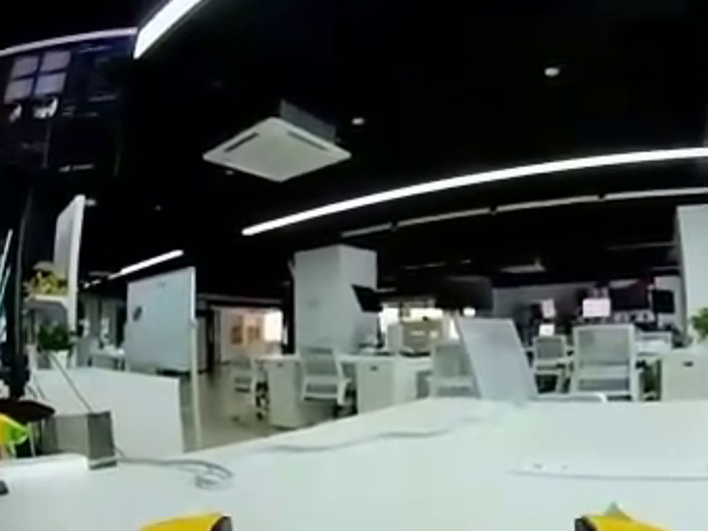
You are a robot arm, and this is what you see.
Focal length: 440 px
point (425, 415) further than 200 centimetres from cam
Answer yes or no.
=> no
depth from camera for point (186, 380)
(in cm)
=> 231 centimetres
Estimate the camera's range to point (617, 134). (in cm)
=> 336 centimetres
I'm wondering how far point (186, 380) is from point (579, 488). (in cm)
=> 230 centimetres
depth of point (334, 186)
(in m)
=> 4.80 metres
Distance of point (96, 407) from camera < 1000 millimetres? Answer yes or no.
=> no
